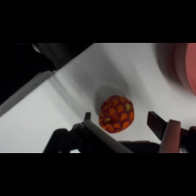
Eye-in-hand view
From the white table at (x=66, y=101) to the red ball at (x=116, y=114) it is 11.2cm.
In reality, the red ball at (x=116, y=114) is 5.6cm wide.
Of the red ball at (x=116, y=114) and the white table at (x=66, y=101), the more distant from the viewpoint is the white table.
